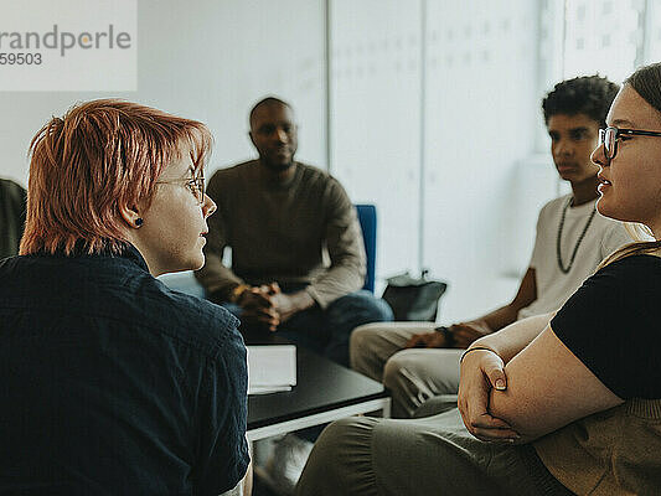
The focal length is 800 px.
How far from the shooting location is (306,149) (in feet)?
15.5

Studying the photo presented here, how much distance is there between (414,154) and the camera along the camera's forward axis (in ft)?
15.8

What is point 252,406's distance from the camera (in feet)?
6.30

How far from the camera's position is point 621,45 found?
422 centimetres

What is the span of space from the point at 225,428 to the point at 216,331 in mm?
132

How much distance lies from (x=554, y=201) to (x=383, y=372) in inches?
29.1

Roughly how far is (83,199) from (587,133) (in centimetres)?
160

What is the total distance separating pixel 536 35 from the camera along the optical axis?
492 cm

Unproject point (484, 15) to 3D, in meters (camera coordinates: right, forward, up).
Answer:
(0.90, 4.74, 1.37)

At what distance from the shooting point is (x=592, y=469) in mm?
1313

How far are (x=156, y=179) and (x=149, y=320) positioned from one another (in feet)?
0.76

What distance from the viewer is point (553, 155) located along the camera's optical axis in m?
2.30

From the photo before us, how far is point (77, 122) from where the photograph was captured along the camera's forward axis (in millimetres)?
1091

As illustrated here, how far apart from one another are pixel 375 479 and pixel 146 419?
2.25 ft

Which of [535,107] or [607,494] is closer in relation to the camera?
[607,494]

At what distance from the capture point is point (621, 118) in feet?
4.39

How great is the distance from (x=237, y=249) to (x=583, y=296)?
2.18m

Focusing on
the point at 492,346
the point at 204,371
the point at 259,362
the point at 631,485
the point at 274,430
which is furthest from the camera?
the point at 259,362

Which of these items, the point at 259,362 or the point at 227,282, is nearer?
the point at 259,362

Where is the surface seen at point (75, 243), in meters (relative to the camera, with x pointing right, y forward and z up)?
(-0.34, 1.06, 0.01)

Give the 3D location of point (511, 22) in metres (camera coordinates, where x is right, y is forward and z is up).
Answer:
(1.08, 4.81, 1.34)

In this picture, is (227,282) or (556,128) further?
(227,282)

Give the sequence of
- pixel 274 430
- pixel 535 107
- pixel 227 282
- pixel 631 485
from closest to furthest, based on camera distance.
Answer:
pixel 631 485 → pixel 274 430 → pixel 227 282 → pixel 535 107
